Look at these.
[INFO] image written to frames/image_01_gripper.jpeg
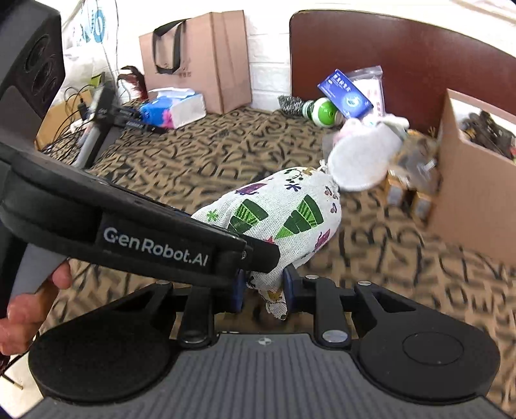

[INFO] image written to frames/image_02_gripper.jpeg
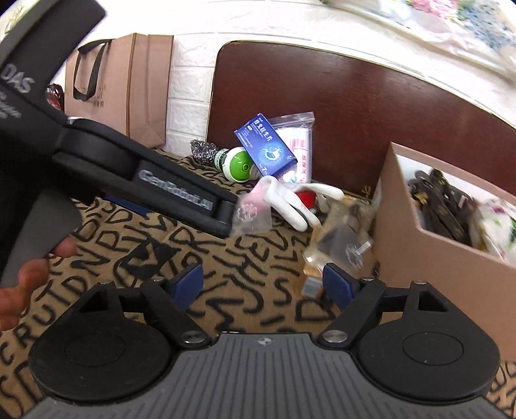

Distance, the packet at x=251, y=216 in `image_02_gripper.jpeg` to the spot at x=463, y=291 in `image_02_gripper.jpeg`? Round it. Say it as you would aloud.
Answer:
twenty-three centimetres
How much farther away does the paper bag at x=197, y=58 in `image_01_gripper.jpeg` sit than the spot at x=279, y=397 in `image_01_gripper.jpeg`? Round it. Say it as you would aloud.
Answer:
forty-three centimetres
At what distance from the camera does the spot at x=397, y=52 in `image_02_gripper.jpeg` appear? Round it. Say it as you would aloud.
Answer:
twenty-nine centimetres
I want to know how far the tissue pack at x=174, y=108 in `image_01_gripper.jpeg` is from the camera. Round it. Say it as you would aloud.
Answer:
forty-seven centimetres
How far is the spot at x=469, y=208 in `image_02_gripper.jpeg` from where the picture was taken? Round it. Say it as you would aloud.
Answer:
nineteen centimetres
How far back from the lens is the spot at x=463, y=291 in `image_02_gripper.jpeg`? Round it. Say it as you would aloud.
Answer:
twelve centimetres
